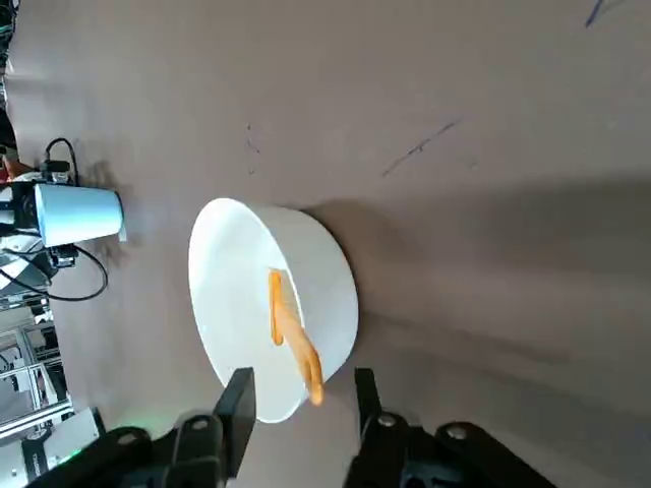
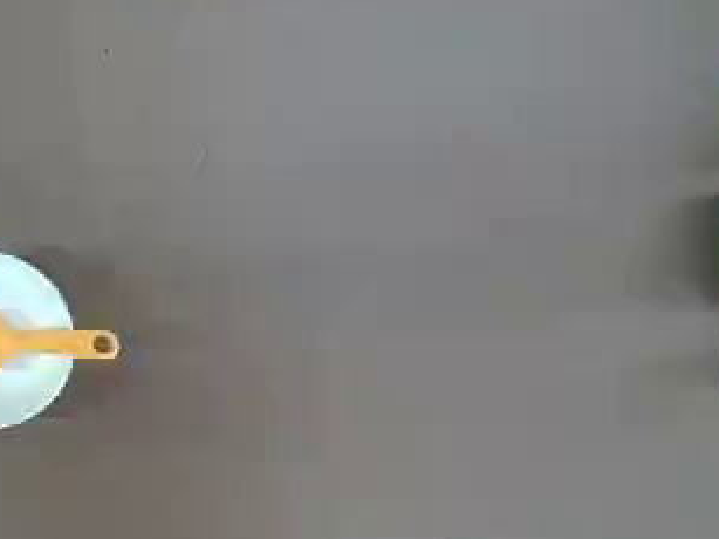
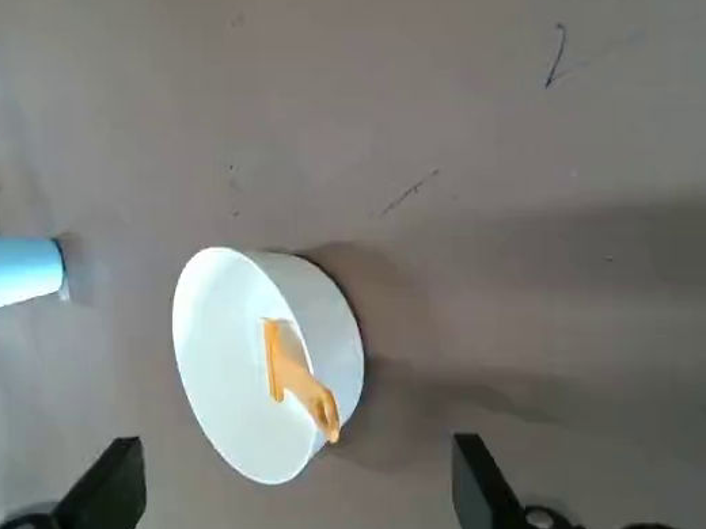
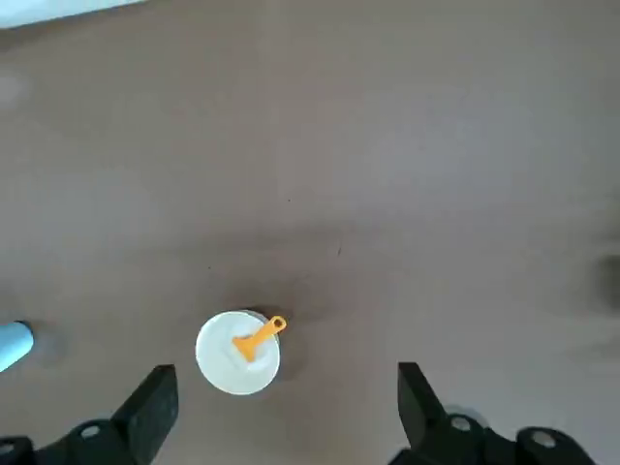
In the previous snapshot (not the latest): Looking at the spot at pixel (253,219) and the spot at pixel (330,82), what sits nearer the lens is the spot at pixel (330,82).
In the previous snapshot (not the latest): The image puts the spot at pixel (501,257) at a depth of 0.204 m.
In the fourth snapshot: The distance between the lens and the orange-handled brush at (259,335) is 0.511 m.
